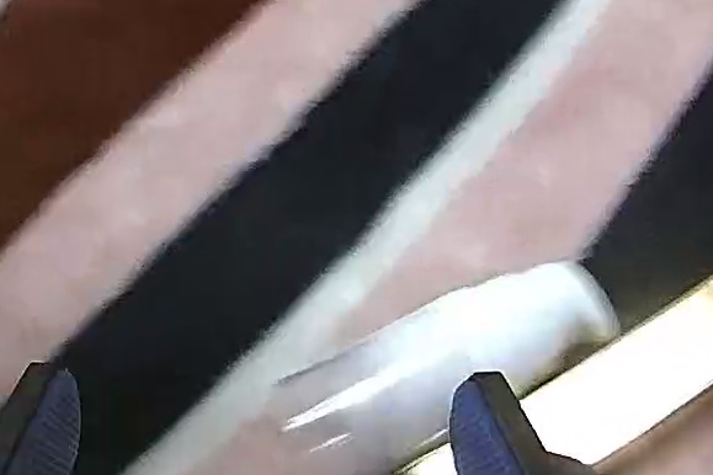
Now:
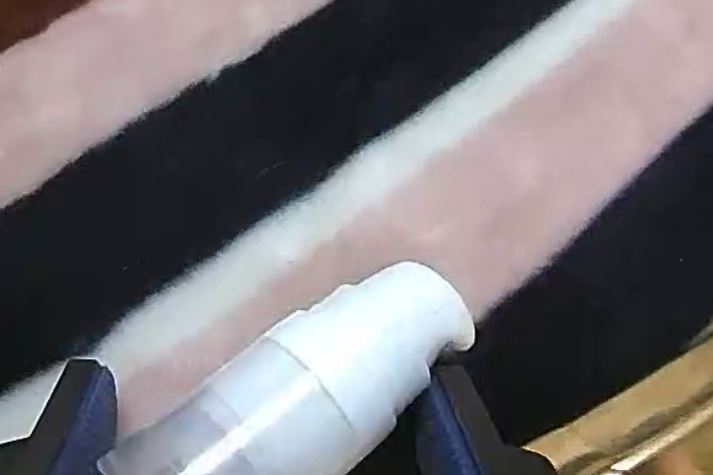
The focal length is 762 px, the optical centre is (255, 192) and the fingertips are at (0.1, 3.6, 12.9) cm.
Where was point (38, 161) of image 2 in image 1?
[122, 262]
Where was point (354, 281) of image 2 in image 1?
[413, 310]
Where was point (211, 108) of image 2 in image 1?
[260, 187]
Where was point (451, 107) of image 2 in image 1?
[468, 137]
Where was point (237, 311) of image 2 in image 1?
[318, 348]
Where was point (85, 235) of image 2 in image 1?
[175, 318]
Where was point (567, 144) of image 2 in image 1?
[579, 144]
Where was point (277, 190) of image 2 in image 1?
[330, 244]
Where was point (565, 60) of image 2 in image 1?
[564, 67]
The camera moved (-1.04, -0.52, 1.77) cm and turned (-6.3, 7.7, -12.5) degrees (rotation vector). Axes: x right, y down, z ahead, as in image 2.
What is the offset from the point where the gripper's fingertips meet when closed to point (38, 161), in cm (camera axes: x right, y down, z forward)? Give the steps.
In image 1: (122, 262)
Lens distortion: too large to triangulate
Depth by eye ~ 14.5 cm
Right of the camera = (x - centre x) * depth / focal length = (38 - 255) * 14.5 / 762 = -4.1 cm
Down from the camera = (y - centre y) * depth / focal length = (161 - 192) * 14.5 / 762 = -0.6 cm
Offset = (right, down, depth) - fingertips = (-4.1, -0.6, 14.5) - (0.1, 3.6, 12.9) = (-4.2, -4.2, 1.6) cm
Would the fingertips close on that exact spot? no
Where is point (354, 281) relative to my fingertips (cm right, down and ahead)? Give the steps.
In image 1: (413, 310)
Lens distortion: small
Without the rotation = (413, 310) rotated by (6.3, -7.7, 12.5) degrees = (289, 244)
Parallax in x = 289 - 354 = -65 px
Pixels from centre = 289 - 255 = 34 px
Depth = (focal length * move right - pixels from centre * move ahead) / parallax = (762 * (-1.04) - 34 * 1.77) / (-65) = (-792.48 - 60.18) / (-65) = -852.66 / (-65) = 13.1 cm
Right of the camera = (x - centre x) * depth / focal length = (354 - 255) * 13.1 / 762 = 1.7 cm
Down from the camera = (y - centre y) * depth / focal length = (281 - 192) * 13.1 / 762 = 1.5 cm
Offset = (right, down, depth) - fingertips = (1.7, 1.5, 13.1) - (0.1, 3.6, 12.9) = (1.6, -2.1, 0.2) cm
Would the fingertips close on that exact spot? no
